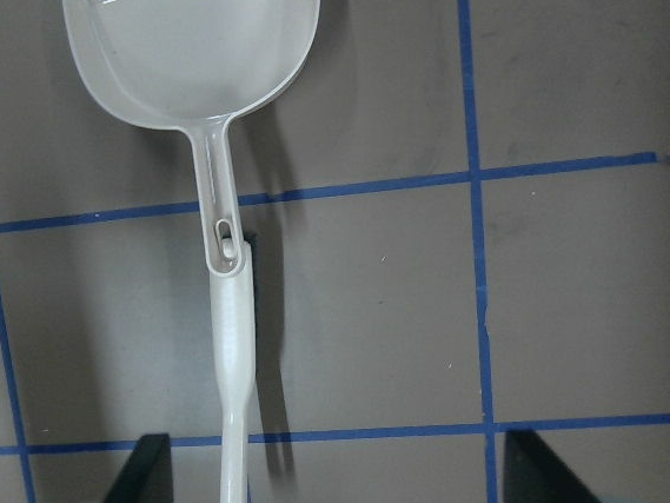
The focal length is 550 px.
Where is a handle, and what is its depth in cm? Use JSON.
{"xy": [231, 293], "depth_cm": 47.6}
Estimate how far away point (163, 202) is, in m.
0.533
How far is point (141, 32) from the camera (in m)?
0.507
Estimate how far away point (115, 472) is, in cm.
57.8
